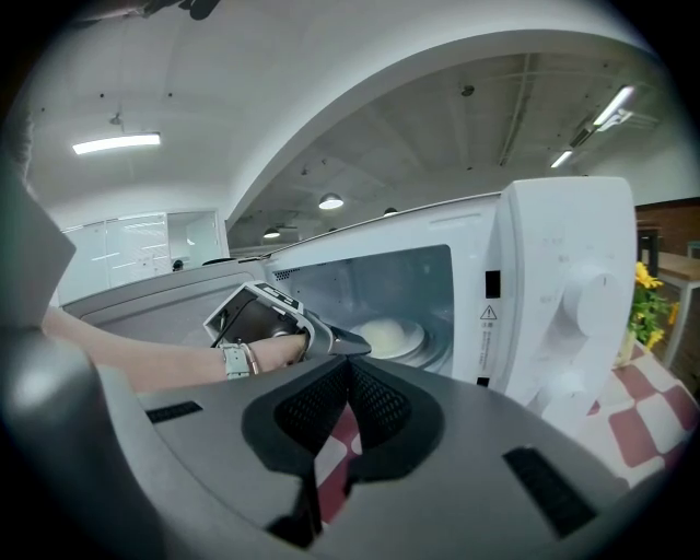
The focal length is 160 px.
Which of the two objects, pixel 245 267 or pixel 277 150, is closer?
pixel 245 267

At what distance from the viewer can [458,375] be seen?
5.22 inches

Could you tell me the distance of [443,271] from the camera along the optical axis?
13.63 inches

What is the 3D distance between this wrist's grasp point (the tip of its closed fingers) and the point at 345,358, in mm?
8

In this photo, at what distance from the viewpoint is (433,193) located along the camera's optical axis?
4.459 metres

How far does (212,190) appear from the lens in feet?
7.695

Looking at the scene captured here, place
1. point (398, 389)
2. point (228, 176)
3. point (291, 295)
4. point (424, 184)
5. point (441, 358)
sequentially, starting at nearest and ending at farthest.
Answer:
1. point (398, 389)
2. point (441, 358)
3. point (291, 295)
4. point (228, 176)
5. point (424, 184)

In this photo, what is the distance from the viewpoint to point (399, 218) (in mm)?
141

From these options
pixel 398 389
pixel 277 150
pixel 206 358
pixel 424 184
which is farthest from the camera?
pixel 424 184

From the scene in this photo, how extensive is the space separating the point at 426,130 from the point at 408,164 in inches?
47.59

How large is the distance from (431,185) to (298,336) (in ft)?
18.771

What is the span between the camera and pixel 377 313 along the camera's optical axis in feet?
1.547

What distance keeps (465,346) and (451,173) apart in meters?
5.754

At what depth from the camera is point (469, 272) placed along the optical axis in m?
0.116

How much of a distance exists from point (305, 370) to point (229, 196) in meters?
3.639

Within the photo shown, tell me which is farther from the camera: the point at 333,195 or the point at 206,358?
the point at 333,195

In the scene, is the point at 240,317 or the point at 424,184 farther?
the point at 424,184

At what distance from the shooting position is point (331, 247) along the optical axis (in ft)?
0.634

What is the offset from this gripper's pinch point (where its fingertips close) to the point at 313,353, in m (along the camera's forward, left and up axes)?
(0.033, 0.028, -0.016)

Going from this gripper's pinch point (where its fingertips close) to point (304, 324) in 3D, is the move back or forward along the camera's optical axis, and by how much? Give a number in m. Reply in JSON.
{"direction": "forward", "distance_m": 0.041}

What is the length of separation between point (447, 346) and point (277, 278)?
0.321 meters

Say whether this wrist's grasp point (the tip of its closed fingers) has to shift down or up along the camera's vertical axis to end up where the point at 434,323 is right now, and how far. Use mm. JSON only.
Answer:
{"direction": "down", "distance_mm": 52}

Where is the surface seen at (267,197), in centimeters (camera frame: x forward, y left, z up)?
(379.3, 219.5, 209.8)

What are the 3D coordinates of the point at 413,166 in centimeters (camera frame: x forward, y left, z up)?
(373.9, -165.6, 294.0)

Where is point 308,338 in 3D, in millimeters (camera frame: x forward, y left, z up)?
(146, 40, -57)

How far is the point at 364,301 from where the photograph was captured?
49.6 centimetres

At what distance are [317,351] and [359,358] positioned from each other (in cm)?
5.9
